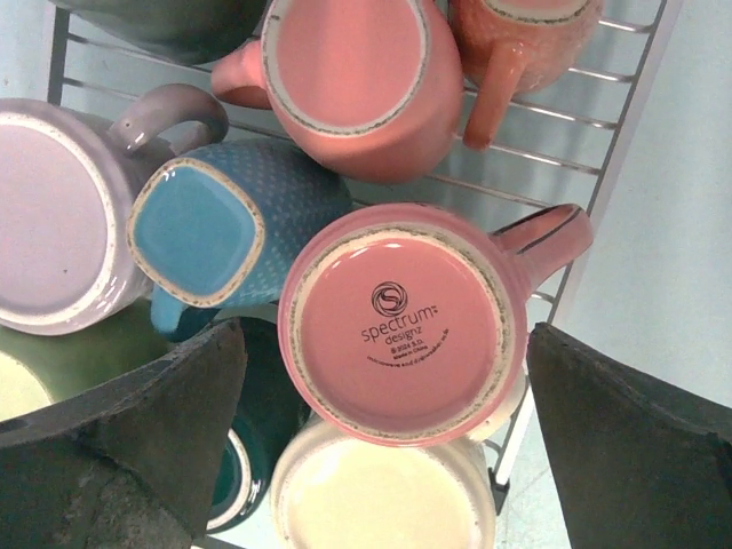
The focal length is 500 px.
If a horizontal line swept up the image from its bottom edge, which would it touch first, the blue mug at (238, 200) or the teal mug at (272, 412)?
the teal mug

To get the blue mug at (238, 200) out of the picture by the longest sideways route, do I slide it left or right?
right

